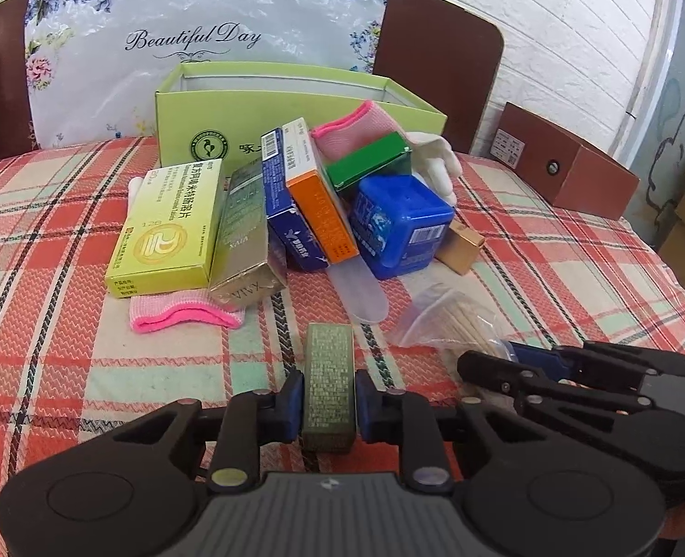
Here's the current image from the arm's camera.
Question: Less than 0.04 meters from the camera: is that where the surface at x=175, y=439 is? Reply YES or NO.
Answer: NO.

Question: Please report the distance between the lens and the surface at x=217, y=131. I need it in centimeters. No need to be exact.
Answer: ~26 centimeters.

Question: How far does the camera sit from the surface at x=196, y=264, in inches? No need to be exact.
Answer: ~7 inches.

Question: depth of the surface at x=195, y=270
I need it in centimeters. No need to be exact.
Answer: ~17 centimeters.

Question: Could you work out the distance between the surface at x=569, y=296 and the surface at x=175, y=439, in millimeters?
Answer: ~349 millimeters.

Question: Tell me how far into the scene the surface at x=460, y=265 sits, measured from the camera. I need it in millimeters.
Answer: ~266 millimeters.

